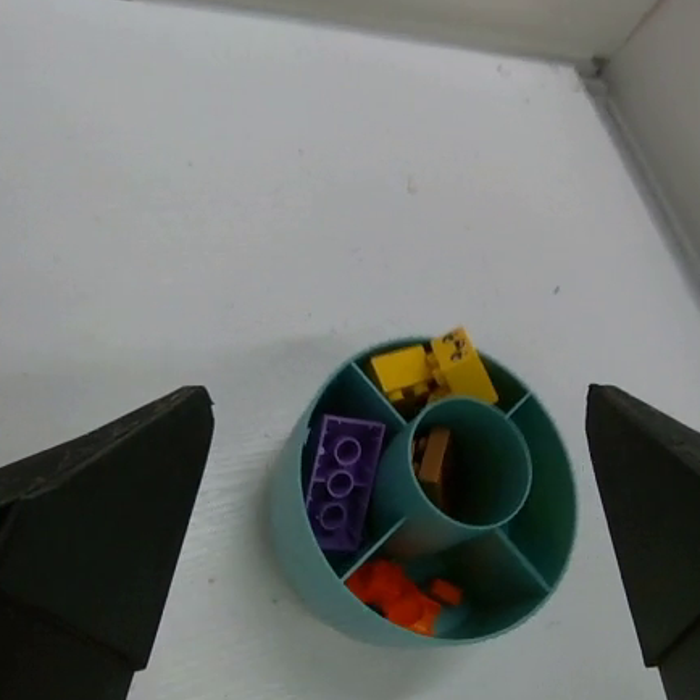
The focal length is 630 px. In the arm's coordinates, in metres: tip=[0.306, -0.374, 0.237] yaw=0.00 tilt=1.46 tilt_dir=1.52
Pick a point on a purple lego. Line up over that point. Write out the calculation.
Purple lego: pixel (347, 449)
Spot straight below the gripper: (239, 579)
Offset right in the picture ≈ 0.032 m
Offset up in the picture ≈ 0.048 m
Picture right, in the arm's axes = (cos(yaw), sin(yaw)) = (cos(0.00), sin(0.00)) = (1.000, 0.000)
Picture up, in the arm's axes = (-sin(yaw), cos(yaw)) = (0.000, 1.000)
Move = offset right × picture right + offset up × picture up = 0.032 × (1.000, 0.000) + 0.048 × (0.000, 1.000) = (0.032, 0.048) m
New position = tip + move = (0.306, -0.374) + (0.032, 0.048) = (0.338, -0.326) m
Distance to move = √(0.032² + 0.048²) = 0.058 m
Lined up to begin with (within 0.02 m)? 0.058 ≥ 0.02, so no
